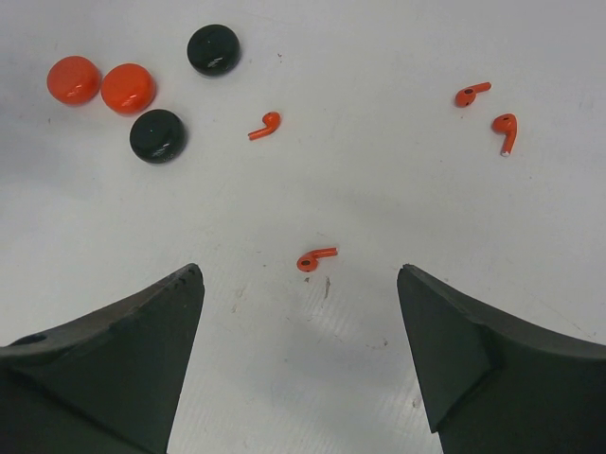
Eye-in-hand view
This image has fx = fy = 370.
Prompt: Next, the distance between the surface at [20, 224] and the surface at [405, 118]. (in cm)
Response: Taking depth into account, the surface at [20, 224] and the surface at [405, 118] are 35.5 cm apart.

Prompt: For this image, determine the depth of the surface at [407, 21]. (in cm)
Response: The surface at [407, 21] has a depth from the camera of 32.5 cm.

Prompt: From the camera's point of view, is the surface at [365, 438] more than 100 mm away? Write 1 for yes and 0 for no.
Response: 1

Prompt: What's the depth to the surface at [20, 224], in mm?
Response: Measured from the camera, the surface at [20, 224] is 333 mm away.

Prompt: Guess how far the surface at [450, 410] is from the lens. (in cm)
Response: Looking through the camera, the surface at [450, 410] is about 10.0 cm away.

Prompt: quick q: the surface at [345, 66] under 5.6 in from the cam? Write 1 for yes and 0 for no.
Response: 0

